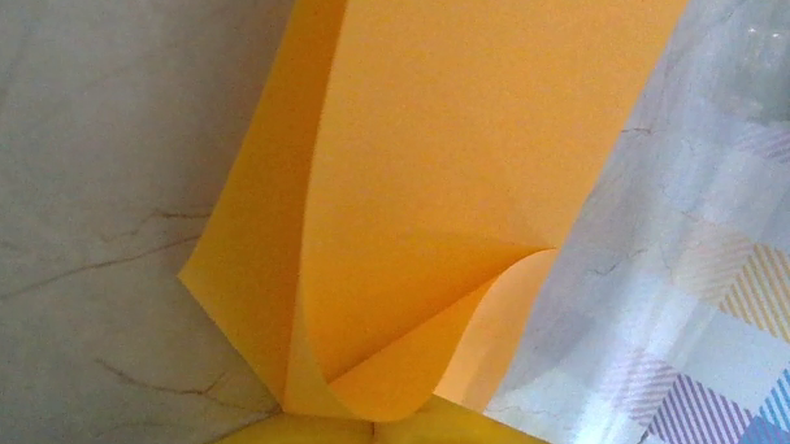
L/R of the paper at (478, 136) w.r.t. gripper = Right
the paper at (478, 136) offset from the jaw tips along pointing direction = 0.5 in
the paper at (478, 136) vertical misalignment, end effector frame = 1.9 in up
